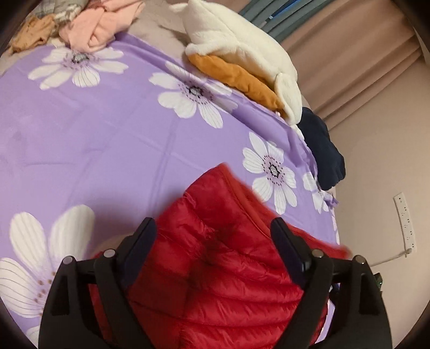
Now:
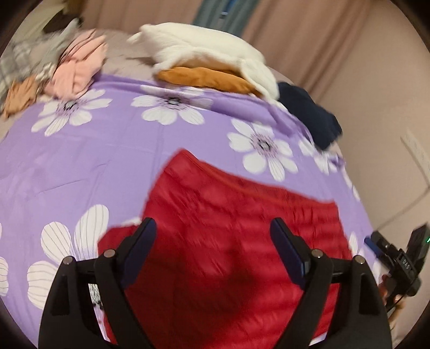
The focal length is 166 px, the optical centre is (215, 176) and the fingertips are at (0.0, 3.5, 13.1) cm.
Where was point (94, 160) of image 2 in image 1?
[87, 140]
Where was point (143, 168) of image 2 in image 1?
[146, 168]
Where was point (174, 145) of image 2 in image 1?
[187, 147]
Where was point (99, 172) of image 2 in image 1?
[91, 159]
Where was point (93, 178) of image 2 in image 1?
[81, 165]
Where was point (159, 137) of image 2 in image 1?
[171, 131]
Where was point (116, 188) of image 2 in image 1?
[108, 187]
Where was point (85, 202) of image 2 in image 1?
[67, 196]
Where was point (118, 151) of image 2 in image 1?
[120, 136]
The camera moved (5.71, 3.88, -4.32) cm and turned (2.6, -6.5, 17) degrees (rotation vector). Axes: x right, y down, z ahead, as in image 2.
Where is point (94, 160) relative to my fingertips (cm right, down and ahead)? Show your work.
Same point in image 1: (87, 140)
Lens distortion: too large to triangulate
Estimated depth ≈ 24.4 cm
Right of the camera ≈ -22.2 cm
Down from the camera ≈ -2.9 cm
From the fingertips = (right, down, depth) - fingertips = (-22.2, -2.9, 24.4) - (0.0, 3.5, 13.1) = (-22.2, -6.4, 11.3) cm
Between the fingers? no
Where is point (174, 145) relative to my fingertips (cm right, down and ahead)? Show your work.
Same point in image 1: (187, 147)
Lens distortion: small
Corrected for the turn = (187, 147) rotated by (-2.6, 6.5, -17) degrees = (200, 161)
Parallax in x = 200 - 174 = 26 px
Pixels from centre = 200 - 215 = -15 px
Depth = (focal length * move right - pixels from centre * move ahead) / parallax = (166 * 5.71 - (-15) * (-4.32)) / 26 = (947.86 - 64.8) / 26 = 883.06 / 26 = 34.0 cm
Right of the camera ≈ -8.8 cm
Down from the camera ≈ -6.5 cm
From the fingertips = (right, down, depth) - fingertips = (-8.8, -6.5, 34.0) - (0.0, 3.5, 13.1) = (-8.8, -10.0, 20.9) cm
Between the fingers? no
